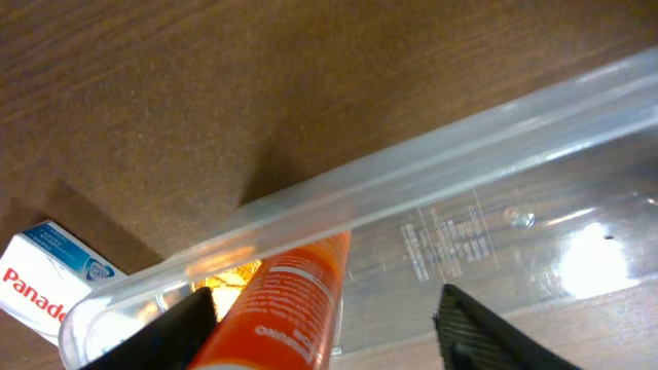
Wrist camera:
**If someone blew on the white box @ (53, 270) from the side facing away from the middle of the photo, which way would it drift in the image, right or left? Format: JSON**
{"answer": "right"}

**Suppose a camera move to centre the container @ (501, 207) is too large. Which side of centre will the container @ (501, 207) end up on, left or right? Format: JSON**
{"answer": "left"}

**To tow the container @ (501, 207) toward the nearer side edge of the picture, do you pull it left? Format: JSON**
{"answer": "no"}

